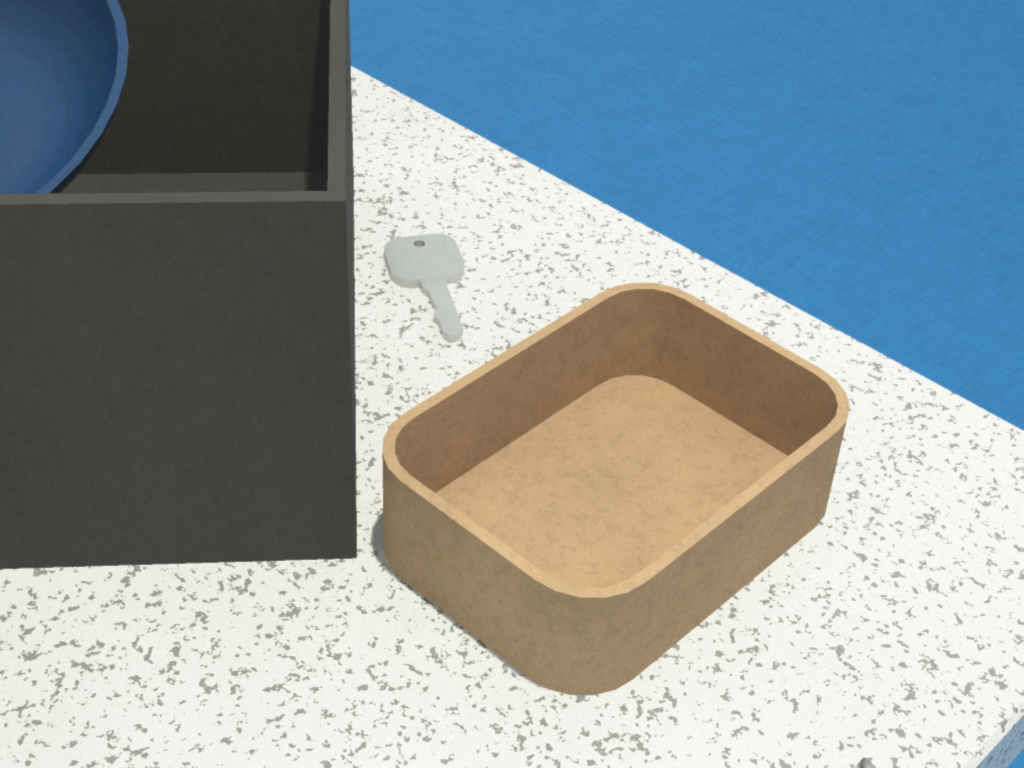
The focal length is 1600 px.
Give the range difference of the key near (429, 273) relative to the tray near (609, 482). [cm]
7.6
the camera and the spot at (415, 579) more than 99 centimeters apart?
no
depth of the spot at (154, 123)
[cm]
57.8
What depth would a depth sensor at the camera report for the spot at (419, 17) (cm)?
240.0
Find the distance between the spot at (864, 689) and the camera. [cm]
42.2
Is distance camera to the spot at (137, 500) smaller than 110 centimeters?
yes
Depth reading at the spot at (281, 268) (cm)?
38.5
